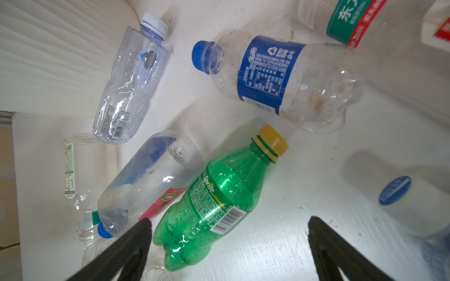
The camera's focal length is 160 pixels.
### Please estimate how far the green bottle lies ahead of the gripper tips along its pointing axis.
Approximately 40 millimeters.

### How far left or right of the fingertips is the green bottle?
Left 9 millimeters.

